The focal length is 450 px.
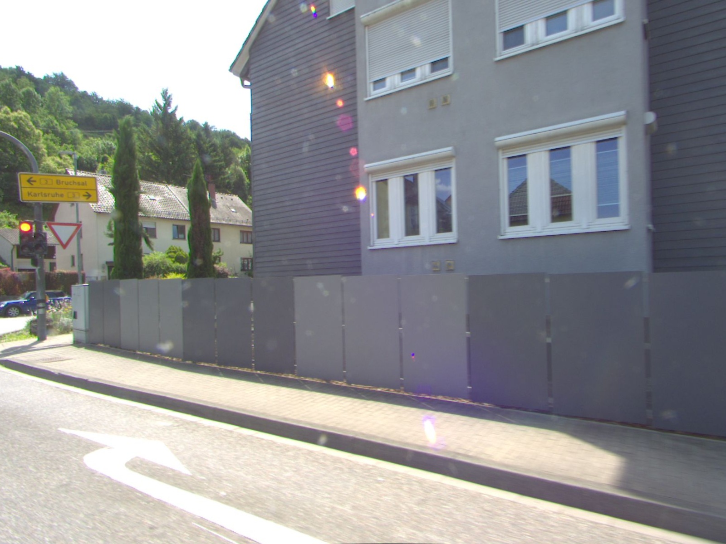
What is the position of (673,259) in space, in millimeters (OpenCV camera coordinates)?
(4609, -174, 6365)

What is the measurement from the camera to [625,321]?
4.15 metres

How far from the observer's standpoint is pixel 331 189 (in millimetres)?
10374

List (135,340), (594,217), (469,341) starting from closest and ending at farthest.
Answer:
(469,341) < (594,217) < (135,340)

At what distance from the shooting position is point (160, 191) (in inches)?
1781

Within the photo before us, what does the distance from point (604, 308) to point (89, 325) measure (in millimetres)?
11231

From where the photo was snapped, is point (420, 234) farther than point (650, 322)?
Yes

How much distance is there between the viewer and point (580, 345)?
14.3ft

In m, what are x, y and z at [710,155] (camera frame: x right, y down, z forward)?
(4.97, -1.60, 6.12)

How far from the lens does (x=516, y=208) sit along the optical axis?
6716mm

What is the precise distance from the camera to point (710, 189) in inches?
240

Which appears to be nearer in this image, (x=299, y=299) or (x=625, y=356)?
(x=625, y=356)

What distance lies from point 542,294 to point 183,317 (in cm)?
625

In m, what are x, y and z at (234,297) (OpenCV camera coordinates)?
(-2.08, 0.40, 7.39)

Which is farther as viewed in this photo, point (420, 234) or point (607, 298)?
point (420, 234)

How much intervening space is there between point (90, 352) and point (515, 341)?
8722 mm

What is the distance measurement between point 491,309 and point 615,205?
8.45 feet

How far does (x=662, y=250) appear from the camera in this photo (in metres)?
6.47

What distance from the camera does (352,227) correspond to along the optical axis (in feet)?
32.8

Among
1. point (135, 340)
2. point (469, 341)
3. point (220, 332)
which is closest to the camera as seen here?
point (469, 341)

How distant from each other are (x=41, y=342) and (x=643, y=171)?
45.9ft

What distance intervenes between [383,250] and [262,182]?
16.9 ft

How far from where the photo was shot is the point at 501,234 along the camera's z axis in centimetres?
674
